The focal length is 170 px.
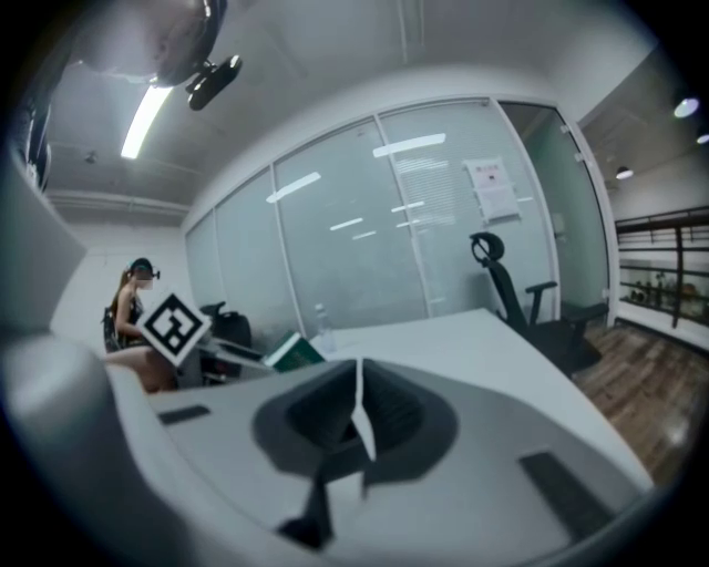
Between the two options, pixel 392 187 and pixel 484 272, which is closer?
pixel 484 272

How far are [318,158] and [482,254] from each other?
60.12 inches

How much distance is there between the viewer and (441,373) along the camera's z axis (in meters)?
0.419

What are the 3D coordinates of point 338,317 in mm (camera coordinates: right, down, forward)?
(-167, 295, 1344)

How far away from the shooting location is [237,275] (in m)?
1.665

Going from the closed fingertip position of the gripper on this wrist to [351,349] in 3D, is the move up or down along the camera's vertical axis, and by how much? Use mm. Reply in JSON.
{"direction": "down", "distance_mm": 263}

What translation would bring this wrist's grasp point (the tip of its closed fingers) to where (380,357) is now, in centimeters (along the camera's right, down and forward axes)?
(9.1, 24.1, 50.4)

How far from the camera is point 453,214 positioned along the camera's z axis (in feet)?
3.371

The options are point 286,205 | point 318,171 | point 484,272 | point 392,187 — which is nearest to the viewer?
point 484,272

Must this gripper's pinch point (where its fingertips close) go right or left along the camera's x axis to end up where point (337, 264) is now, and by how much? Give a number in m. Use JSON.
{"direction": "left", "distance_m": 0.162}

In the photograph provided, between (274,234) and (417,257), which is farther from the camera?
(274,234)

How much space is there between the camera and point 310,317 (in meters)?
1.423

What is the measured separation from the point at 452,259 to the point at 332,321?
1.039m

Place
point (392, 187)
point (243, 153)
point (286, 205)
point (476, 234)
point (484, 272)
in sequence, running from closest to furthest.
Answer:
point (476, 234)
point (484, 272)
point (392, 187)
point (286, 205)
point (243, 153)

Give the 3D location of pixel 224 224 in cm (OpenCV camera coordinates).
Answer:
(-167.5, -71.4, 168.8)

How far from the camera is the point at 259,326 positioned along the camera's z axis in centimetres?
163.5

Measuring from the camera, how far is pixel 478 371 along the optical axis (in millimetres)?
369

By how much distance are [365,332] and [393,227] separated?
29.48 inches

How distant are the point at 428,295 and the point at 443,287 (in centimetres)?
12.2

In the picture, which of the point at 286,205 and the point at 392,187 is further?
the point at 286,205

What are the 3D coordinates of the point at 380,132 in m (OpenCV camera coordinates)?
(0.177, -1.219, 1.088)

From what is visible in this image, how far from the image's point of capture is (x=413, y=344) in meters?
0.642

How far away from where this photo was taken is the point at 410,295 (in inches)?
45.85

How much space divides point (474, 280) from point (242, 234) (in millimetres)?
2239

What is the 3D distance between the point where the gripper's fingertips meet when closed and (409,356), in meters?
0.546

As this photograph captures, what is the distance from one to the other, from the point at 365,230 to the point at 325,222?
347 mm

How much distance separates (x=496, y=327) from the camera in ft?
1.801
